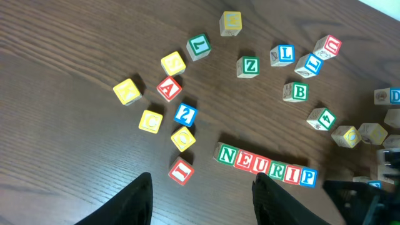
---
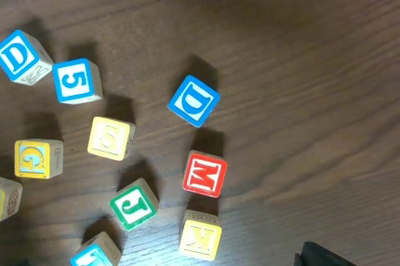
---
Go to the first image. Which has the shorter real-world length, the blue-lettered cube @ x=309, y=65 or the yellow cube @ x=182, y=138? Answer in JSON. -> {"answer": "yellow cube"}
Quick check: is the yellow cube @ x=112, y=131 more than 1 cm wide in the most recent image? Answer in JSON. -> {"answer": true}
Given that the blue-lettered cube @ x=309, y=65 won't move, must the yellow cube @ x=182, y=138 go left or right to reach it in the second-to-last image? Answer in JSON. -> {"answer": "right"}
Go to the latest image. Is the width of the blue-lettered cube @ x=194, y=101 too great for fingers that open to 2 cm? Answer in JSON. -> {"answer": true}
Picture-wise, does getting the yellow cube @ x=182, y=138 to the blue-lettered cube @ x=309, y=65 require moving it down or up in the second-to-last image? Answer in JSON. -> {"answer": "up"}
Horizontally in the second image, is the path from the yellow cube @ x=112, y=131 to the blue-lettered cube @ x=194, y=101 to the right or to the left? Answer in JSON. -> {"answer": "right"}
